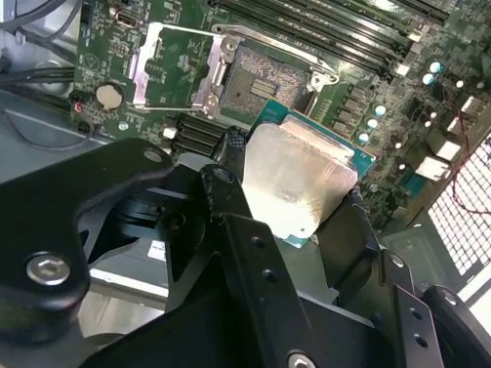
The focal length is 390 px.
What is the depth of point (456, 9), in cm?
27.0
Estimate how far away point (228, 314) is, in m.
0.074
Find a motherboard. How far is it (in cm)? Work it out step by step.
Location: (373, 52)
Edges: (71, 98), (487, 98)
Size in pixels = 487 - 71 = 416 px
True size ≈ 32.1 cm
Distance = focal length · true size / size in pixels = 390 · 32.1 / 416 = 30.1 cm
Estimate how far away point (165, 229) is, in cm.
10.8
